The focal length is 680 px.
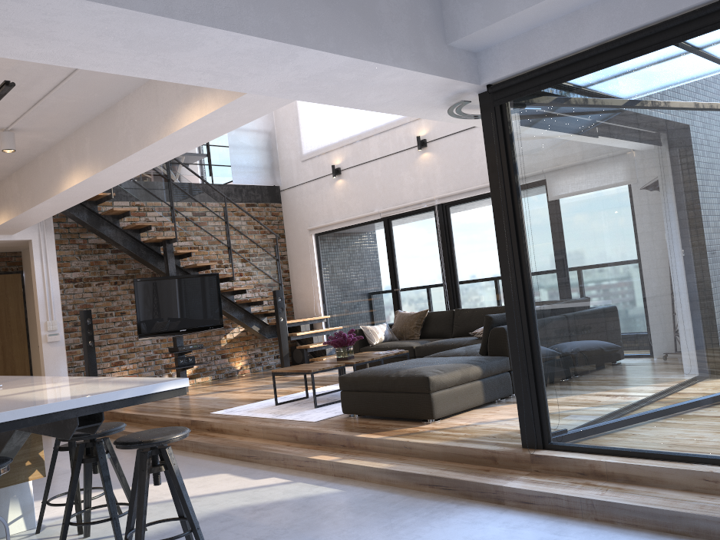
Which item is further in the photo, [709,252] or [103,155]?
[103,155]

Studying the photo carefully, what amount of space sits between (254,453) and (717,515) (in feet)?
11.0

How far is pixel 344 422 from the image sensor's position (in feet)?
17.5

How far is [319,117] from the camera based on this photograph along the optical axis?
10.4 m

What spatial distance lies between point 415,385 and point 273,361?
244 inches

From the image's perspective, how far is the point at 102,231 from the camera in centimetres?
871

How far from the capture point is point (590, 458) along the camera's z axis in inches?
137

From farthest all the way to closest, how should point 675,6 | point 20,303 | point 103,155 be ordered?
point 20,303 → point 103,155 → point 675,6

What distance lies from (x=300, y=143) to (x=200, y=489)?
7132mm

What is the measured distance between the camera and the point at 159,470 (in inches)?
126

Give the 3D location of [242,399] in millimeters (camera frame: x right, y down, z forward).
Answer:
(-1300, 1424, 7523)

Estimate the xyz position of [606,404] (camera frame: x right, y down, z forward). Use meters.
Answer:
(1.28, 0.70, 3.52)

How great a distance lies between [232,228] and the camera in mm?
9436

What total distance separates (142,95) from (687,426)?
13.5 ft

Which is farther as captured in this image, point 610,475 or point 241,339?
point 241,339

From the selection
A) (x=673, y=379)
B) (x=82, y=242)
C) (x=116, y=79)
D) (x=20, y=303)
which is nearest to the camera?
(x=673, y=379)

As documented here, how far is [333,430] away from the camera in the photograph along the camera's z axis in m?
5.06

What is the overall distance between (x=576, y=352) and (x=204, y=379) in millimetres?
7303

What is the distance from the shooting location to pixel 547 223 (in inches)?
146

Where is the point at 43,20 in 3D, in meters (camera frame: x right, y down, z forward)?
(-1.11, -0.87, 2.40)

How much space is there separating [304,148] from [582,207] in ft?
25.1

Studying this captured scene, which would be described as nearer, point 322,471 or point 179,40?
point 179,40

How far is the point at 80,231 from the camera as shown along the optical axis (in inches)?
354
